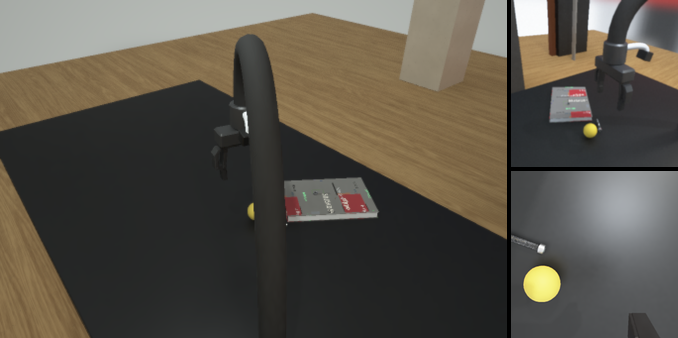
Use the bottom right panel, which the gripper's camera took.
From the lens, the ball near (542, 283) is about 23.9 cm away.
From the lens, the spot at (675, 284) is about 28.4 cm away.
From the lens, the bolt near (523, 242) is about 26.0 cm away.
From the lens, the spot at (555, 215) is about 26.2 cm away.
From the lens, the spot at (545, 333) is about 30.0 cm away.
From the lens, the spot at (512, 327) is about 29.7 cm away.
